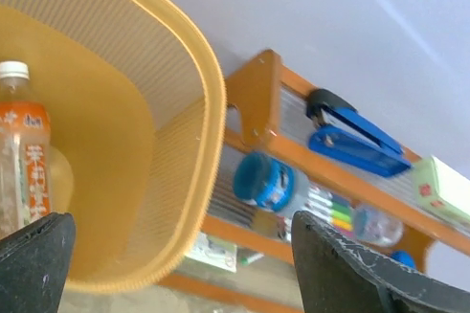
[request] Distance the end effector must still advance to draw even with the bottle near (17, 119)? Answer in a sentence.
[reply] Measured along the approach axis, the fingertips are short of the bottle near (17, 119) by 0.205m.
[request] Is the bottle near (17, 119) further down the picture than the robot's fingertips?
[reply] No.
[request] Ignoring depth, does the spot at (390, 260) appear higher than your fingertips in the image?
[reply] No.
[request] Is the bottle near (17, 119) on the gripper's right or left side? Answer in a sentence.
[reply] To center on the bottle near (17, 119), the arm must translate left.
